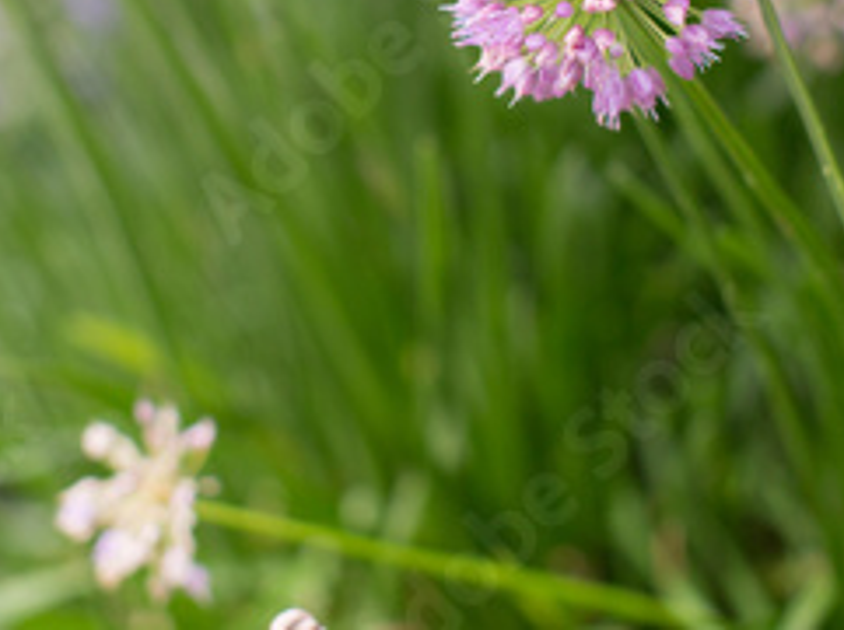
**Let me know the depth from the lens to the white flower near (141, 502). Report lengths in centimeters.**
That's 40.4 cm.

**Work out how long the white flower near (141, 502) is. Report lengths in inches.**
close to 1.4 in

